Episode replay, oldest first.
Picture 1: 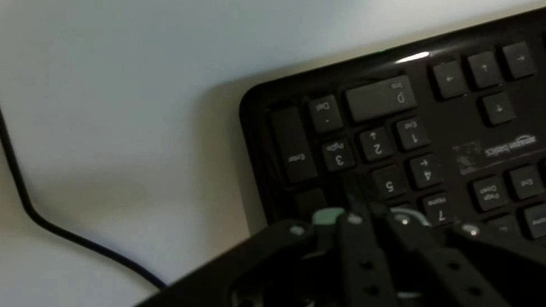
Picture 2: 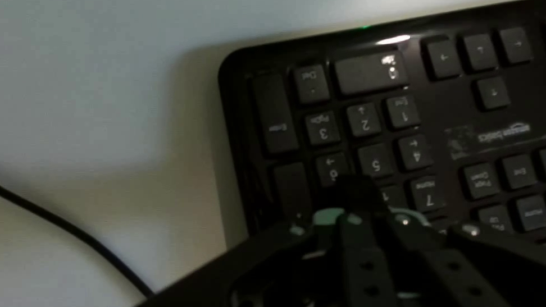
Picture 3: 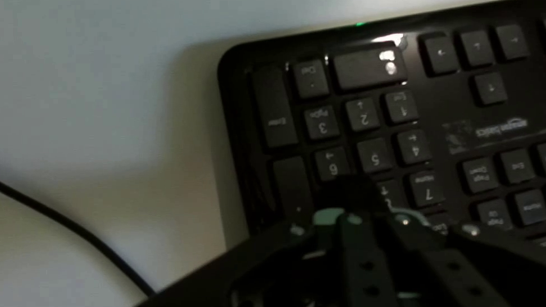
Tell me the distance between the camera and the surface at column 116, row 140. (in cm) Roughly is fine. approximately 19 cm
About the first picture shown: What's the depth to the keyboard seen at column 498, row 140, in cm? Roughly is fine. approximately 20 cm
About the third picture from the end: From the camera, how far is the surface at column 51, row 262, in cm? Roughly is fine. approximately 20 cm
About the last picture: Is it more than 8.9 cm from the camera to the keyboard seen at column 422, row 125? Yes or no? yes
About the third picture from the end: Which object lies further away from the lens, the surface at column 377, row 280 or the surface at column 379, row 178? the surface at column 379, row 178
